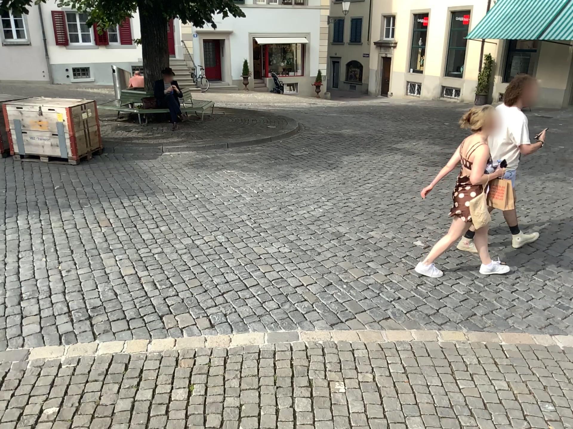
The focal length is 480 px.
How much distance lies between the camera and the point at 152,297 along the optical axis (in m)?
4.15

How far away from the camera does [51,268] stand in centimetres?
459

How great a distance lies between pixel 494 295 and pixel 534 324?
1.48 ft

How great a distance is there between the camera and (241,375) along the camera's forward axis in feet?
10.6

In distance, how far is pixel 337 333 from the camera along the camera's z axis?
3752 millimetres

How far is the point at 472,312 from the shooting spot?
13.3 feet

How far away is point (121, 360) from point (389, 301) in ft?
7.40

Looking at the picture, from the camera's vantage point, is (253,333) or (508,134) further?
(508,134)

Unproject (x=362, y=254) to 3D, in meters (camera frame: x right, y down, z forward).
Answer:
(0.85, 0.42, 5.00)

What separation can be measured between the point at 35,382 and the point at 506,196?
13.2 ft

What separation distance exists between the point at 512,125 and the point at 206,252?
129 inches

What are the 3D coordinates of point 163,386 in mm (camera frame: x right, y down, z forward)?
(-772, 1123, 3104)

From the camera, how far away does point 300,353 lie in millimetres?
3482

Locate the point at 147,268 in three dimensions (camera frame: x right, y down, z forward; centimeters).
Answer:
(-130, 52, 461)

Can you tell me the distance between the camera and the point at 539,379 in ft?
10.6

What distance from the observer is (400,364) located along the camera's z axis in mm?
3371

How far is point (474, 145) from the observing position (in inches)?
164

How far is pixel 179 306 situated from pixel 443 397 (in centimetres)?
219

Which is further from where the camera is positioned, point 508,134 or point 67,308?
point 508,134

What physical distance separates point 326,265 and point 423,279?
36.7 inches
